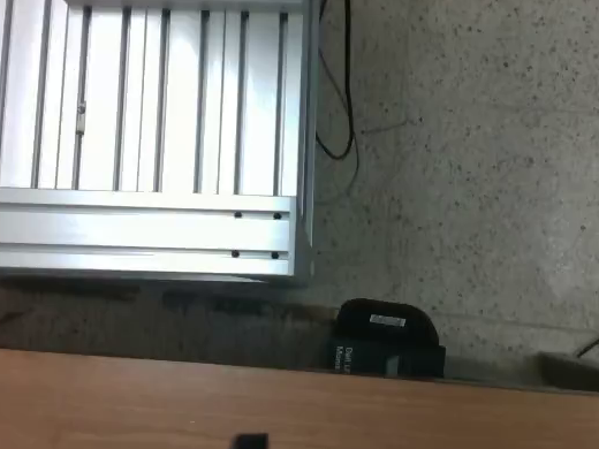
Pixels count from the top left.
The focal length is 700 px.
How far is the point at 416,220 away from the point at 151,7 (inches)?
32.3 in or so.
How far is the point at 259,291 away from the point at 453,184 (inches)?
16.5 in or so.
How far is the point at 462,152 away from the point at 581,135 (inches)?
9.1 in or so.
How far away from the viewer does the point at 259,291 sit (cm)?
It's about 132.0 cm away.
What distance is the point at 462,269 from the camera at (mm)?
The point at 462,269 sits about 1311 mm away.
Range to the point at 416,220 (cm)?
Close to 132.2 cm.
